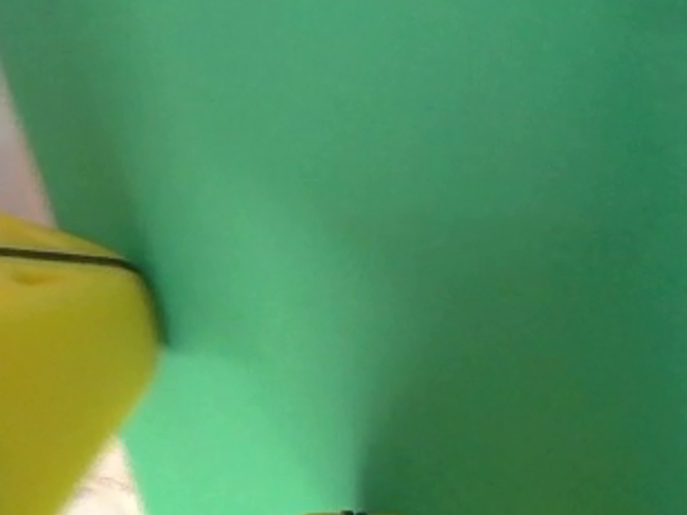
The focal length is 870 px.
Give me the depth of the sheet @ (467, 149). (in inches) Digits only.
3

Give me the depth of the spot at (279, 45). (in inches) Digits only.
3

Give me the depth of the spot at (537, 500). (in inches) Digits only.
3

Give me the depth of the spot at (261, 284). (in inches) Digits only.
4

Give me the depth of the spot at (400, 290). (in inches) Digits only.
3

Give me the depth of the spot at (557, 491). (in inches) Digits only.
3

